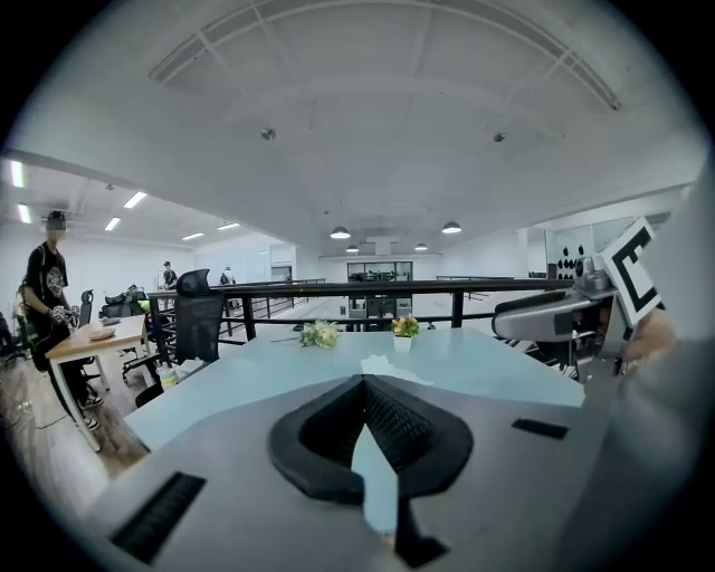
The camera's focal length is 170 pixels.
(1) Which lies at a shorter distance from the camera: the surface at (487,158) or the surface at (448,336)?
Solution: the surface at (448,336)
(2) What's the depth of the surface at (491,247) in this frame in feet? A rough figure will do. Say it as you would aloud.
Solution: fourteen feet
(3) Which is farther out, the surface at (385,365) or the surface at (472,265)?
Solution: the surface at (472,265)
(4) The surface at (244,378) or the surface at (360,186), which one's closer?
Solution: the surface at (244,378)
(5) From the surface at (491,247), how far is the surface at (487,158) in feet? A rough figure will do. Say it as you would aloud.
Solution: eight feet
